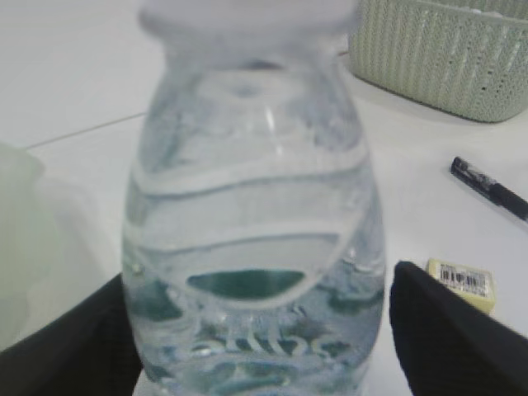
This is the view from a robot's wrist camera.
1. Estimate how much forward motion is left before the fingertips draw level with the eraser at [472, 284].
0.085 meters.
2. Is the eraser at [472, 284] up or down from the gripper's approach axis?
Down.
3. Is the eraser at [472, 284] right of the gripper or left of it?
Right.
